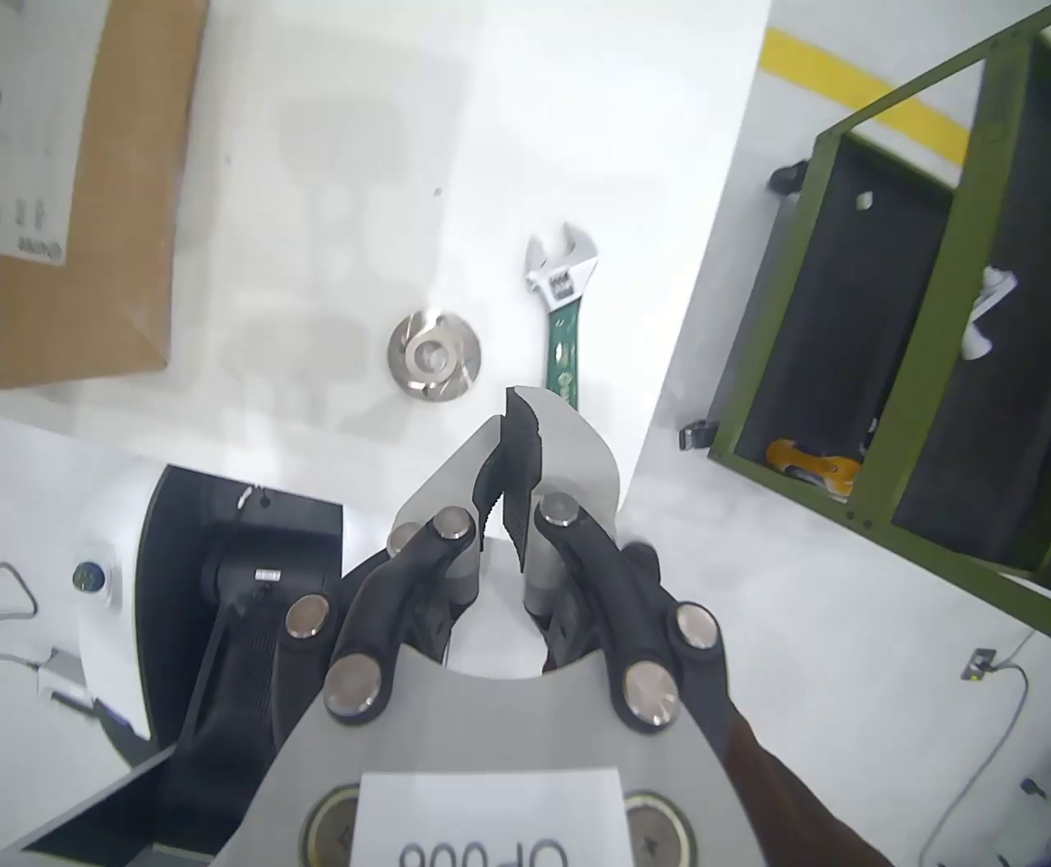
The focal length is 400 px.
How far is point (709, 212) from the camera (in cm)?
23.5
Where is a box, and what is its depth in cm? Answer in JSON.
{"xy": [96, 91], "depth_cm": 15.0}
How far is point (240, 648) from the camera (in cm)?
63.5
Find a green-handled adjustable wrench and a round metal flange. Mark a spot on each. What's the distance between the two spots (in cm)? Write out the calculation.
Green-handled adjustable wrench: pixel (563, 278), depth ≈ 23.5 cm
Round metal flange: pixel (432, 350), depth ≈ 23.3 cm
Offset across the image ≈ 9.0 cm
Depth offset = 23.5 − 23.3 = 0.2 cm
Straight-line distance = √(offset across the image² + depth offset²) = √(9.0² + 0.2²) = 9.0 cm
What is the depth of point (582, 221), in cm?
23.5
